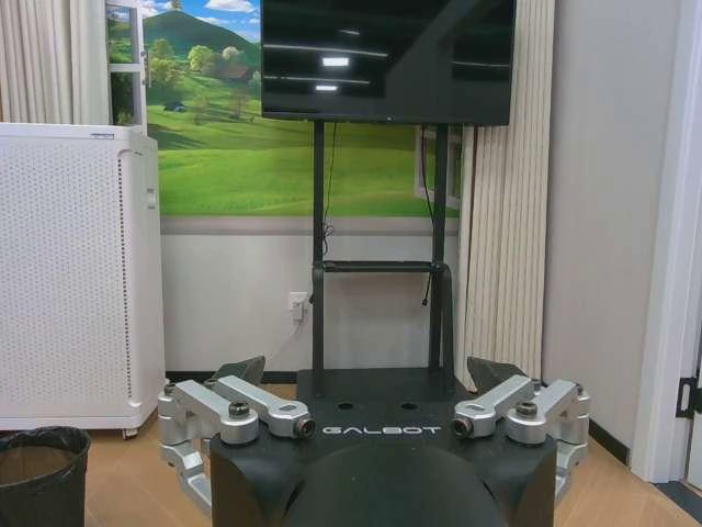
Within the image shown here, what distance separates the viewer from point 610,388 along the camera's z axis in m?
1.481

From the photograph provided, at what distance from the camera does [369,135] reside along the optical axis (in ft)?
6.154

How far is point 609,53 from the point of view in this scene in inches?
57.59

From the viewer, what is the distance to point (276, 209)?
190.4cm

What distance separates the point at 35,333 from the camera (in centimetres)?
140.2

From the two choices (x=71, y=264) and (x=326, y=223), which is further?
(x=326, y=223)

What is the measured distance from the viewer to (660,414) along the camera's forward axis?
50.14 inches

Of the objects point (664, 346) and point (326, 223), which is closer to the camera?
point (664, 346)

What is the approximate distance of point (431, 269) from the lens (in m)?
1.691

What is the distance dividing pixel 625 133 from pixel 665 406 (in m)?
0.865

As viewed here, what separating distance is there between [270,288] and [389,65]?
105.2 cm

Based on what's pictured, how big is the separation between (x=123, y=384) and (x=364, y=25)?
153.3 cm

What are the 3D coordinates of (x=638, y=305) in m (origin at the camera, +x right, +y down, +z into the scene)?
(0.930, 0.121, 1.347)

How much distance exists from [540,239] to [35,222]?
6.147 feet

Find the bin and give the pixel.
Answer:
(41, 475)

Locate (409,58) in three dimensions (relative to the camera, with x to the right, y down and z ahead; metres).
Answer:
(0.241, -0.783, 1.600)

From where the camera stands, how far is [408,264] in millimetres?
1857

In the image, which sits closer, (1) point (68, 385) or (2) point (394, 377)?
(1) point (68, 385)
